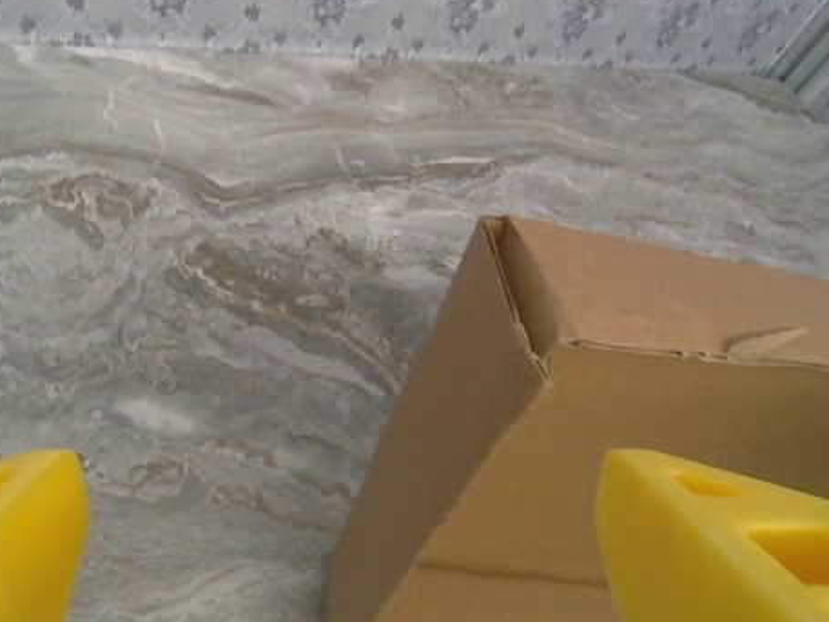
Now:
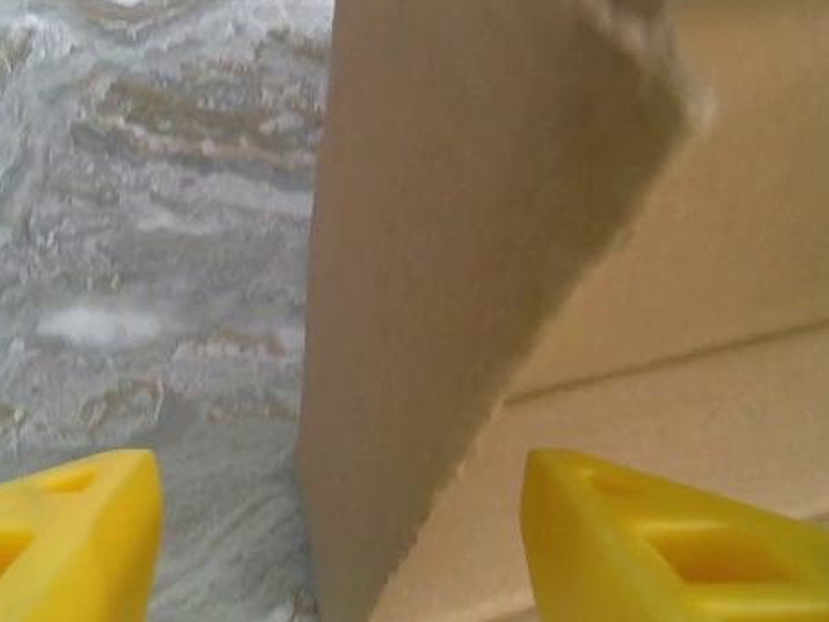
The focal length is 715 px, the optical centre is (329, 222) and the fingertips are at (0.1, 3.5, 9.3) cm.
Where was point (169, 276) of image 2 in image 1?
[209, 392]
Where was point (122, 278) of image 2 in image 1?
[177, 385]
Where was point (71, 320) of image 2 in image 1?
[136, 406]
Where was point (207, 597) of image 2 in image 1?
out of view
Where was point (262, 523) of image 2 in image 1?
[232, 582]
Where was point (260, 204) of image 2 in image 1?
[283, 356]
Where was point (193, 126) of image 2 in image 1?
[249, 287]
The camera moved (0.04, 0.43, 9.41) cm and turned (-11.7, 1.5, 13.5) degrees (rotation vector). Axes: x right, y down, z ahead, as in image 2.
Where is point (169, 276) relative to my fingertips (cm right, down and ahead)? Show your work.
Match in image 1: (209, 392)
Lens distortion: small
With the camera's turn undone = (209, 392) rotated by (11.7, -1.5, -13.5) degrees = (219, 269)
Disparity in x = 219 − 169 = 50 px
Pixels from centre = 219 − 329 = -110 px
Depth = (focal length × move right − pixels from centre × move ahead) / disparity = (715 × 0.04 − (-110) × 9.41) / 50 = (28.6 − (-1035.1)) / 50 = 1063.7 / 50 = 21.3 cm
Right of the camera = (x − centre x) × depth / focal length = (169 − 329) × 21.3 / 715 = -4.8 cm
Down from the camera = (y − centre y) × depth / focal length = (276 − 222) × 21.3 / 715 = 1.6 cm
Offset = (right, down, depth) − fingertips = (-4.8, 1.6, 21.3) − (0.1, 3.5, 9.3) = (-4.9, -1.9, 12.0) cm
Would the fingertips close on that exact spot? no
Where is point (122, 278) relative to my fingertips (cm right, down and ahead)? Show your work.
Match in image 1: (177, 385)
Lens distortion: small
With the camera's turn undone = (177, 385) rotated by (11.7, -1.5, -13.5) degrees = (187, 270)
Disparity in x = 187 − 122 = 65 px
Pixels from centre = 187 − 329 = -142 px
Depth = (focal length × move right − pixels from centre × move ahead) / disparity = (715 × 0.04 − (-142) × 9.41) / 65 = (28.6 − (-1336.22)) / 65 = 1364.82 / 65 = 21.0 cm
Right of the camera = (x − centre x) × depth / focal length = (122 − 329) × 21.0 / 715 = -6.1 cm
Down from the camera = (y − centre y) × depth / focal length = (278 − 222) × 21.0 / 715 = 1.6 cm
Offset = (right, down, depth) − fingertips = (-6.1, 1.6, 21.0) − (0.1, 3.5, 9.3) = (-6.2, -1.9, 11.7) cm
Would the fingertips close on that exact spot? no
